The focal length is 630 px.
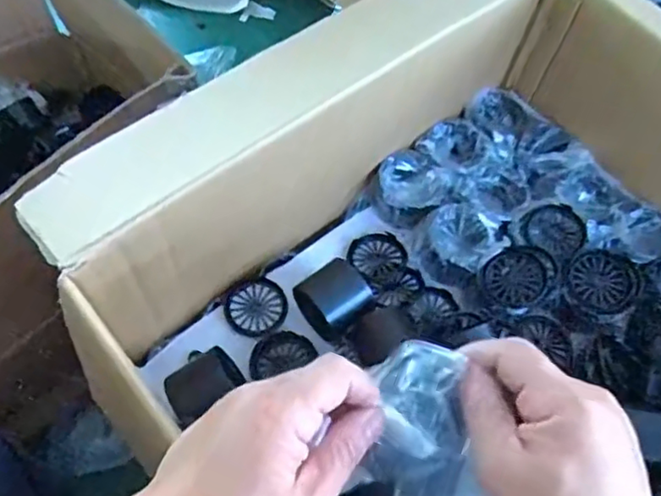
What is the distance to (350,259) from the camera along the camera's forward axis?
0.596 metres

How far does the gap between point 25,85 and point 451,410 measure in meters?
0.986

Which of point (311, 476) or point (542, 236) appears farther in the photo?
point (542, 236)

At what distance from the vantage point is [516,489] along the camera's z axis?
291mm

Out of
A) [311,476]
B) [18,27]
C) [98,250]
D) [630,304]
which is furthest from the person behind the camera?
[18,27]

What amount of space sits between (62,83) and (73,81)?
0.059ft

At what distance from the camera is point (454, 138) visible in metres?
0.644

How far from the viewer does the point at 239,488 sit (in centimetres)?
27.8

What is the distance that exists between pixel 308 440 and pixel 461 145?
0.421m

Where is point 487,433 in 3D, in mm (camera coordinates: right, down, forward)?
(76, 90, 304)

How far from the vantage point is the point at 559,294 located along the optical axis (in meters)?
0.559

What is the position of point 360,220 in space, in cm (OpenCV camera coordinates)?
(3.0, -2.7, 62.1)

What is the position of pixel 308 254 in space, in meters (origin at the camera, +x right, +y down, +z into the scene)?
(-0.021, 0.006, 0.600)

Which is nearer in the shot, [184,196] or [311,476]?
[311,476]

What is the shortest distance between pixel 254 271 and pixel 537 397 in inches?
13.39

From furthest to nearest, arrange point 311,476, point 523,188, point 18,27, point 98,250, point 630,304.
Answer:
point 18,27 → point 523,188 → point 630,304 → point 98,250 → point 311,476

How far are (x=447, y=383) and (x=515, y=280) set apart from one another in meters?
0.256

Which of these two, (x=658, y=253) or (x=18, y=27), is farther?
(x=18, y=27)

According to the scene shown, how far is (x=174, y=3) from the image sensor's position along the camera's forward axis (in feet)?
5.133

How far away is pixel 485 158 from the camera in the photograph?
0.624 metres

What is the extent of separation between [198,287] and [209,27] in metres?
1.159

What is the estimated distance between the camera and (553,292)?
55.6cm

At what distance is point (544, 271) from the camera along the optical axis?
0.547 meters
